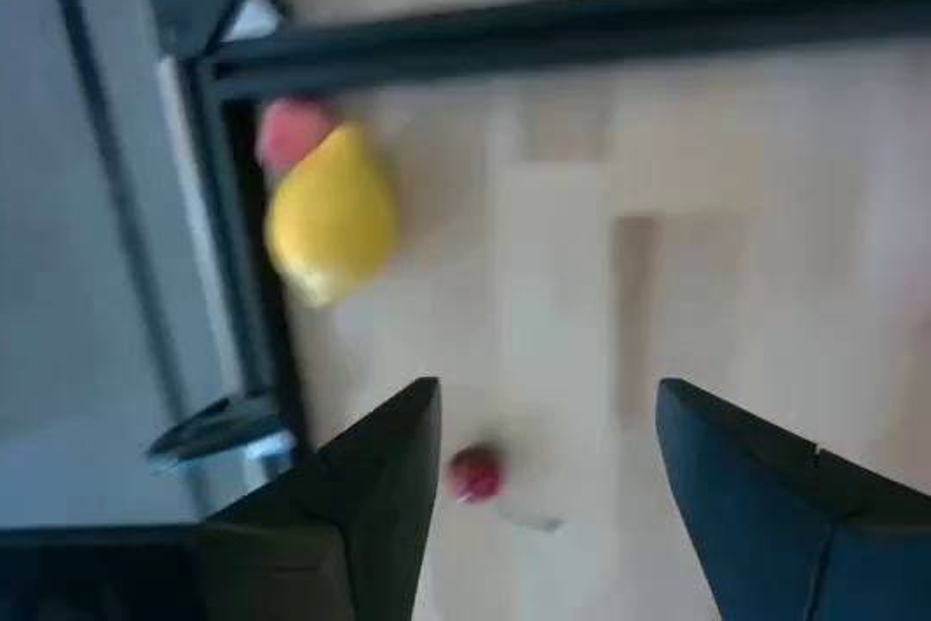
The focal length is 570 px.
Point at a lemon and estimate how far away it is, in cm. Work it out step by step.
Pixel: (332, 213)
Endpoints: (297, 164), (372, 277)
Apparent size = √((372 − 297)² + (277 − 164)²) = 136 px
Physical size ≈ 4.6 cm
Distance = focal length × physical size / apparent size = 570 × 4.6 / 136 = 19.3 cm
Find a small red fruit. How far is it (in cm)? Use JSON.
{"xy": [475, 473], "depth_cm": 23.2}
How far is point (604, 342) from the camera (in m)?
0.211
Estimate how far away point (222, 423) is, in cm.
26.2
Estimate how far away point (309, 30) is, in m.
0.188
